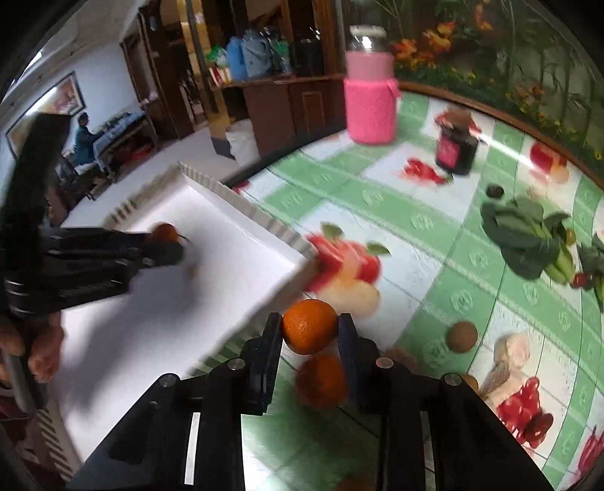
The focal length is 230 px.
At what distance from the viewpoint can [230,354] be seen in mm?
131

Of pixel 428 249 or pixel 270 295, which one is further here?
pixel 428 249

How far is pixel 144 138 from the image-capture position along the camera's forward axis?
2651 mm

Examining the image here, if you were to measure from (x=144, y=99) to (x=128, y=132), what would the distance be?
1.07 m

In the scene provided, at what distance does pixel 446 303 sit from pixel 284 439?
0.484ft

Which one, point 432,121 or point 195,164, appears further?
point 195,164

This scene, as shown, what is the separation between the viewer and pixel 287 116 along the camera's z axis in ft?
3.84

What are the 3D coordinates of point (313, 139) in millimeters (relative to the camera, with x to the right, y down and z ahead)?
(7, -189, 328)

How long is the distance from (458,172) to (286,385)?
0.31 metres

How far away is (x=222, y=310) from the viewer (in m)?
0.16

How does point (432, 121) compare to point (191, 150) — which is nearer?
point (432, 121)

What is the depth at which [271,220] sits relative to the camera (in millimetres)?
182

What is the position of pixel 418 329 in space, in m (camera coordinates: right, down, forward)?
(0.077, 0.048, 0.145)

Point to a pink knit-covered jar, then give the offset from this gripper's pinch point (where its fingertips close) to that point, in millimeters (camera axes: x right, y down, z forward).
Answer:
(371, 110), offset (86, -244, 135)

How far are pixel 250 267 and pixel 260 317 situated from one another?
57 mm

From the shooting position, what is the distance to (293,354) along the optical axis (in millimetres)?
146

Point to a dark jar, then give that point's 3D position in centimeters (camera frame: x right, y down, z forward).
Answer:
(456, 145), at (18.7, -14.4, 22.4)

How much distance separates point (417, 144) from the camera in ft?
1.03

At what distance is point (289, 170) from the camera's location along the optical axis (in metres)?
0.28
